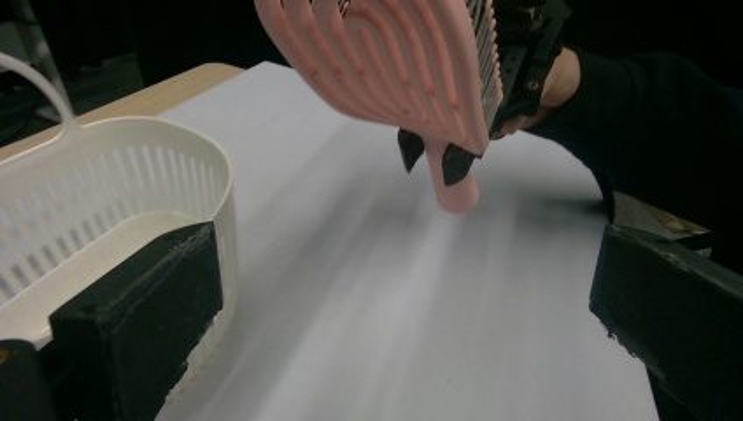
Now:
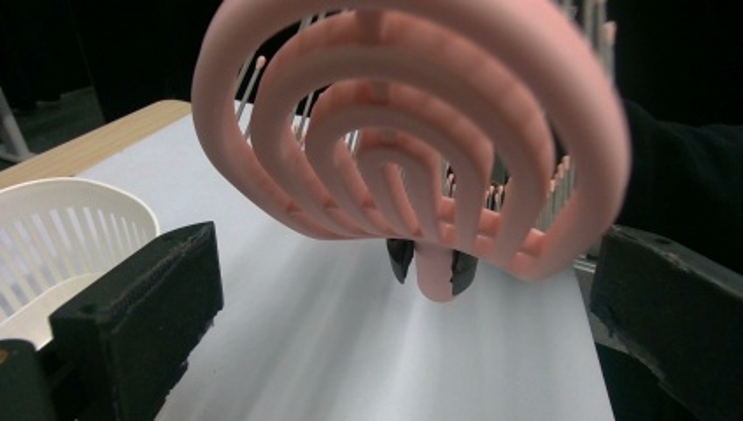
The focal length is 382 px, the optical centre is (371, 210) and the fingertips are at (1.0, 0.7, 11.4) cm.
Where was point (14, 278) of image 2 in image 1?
[96, 207]
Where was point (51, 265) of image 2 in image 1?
[125, 200]
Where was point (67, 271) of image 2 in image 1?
[138, 206]
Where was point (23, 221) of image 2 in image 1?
[105, 155]
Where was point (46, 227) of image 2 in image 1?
[124, 162]
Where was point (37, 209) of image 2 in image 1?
[117, 144]
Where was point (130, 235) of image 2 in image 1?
[197, 174]
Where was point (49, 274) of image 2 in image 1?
[123, 208]
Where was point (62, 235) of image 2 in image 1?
[136, 171]
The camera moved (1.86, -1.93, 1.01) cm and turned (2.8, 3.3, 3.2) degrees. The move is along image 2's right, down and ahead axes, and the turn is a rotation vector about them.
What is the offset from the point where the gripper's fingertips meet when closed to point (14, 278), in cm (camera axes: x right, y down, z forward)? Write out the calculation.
Match in image 1: (96, 207)
Lens distortion: small
With the camera's turn undone = (96, 207) rotated by (-2.8, -3.3, -3.2) degrees = (61, 243)
Parallax in x = 61 - 14 = 47 px
Pixels from centre = 61 - 371 = -310 px
Depth = (focal length * move right - pixels from centre * move ahead) / parallax = (382 * 1.86 - (-310) * 1.01) / 47 = (710.52 - (-313.1)) / 47 = 1023.62 / 47 = 21.8 cm
Right of the camera: about -20.6 cm
Down from the camera: about 3.9 cm
Offset = (right, down, depth) - fingertips = (-20.6, 3.9, 21.8) - (1.0, 0.7, 11.4) = (-21.6, 3.2, 10.4) cm
Would the fingertips close on that exact spot? no
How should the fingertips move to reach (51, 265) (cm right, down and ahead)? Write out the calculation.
Match in image 1: (125, 200)
Lens distortion: small
With the camera's turn undone = (125, 200) rotated by (-2.8, -3.3, -3.2) degrees = (93, 234)
Parallax in x = 93 - 51 = 42 px
Pixels from centre = 93 - 371 = -278 px
Depth = (focal length * move right - pixels from centre * move ahead) / parallax = (382 * 1.86 - (-278) * 1.01) / 42 = (710.52 - (-280.78)) / 42 = 991.3 / 42 = 23.6 cm
Right of the camera: about -20.0 cm
Down from the camera: about 3.4 cm
Offset = (right, down, depth) - fingertips = (-20.0, 3.4, 23.6) - (1.0, 0.7, 11.4) = (-21.0, 2.7, 12.2) cm
Would the fingertips close on that exact spot? no
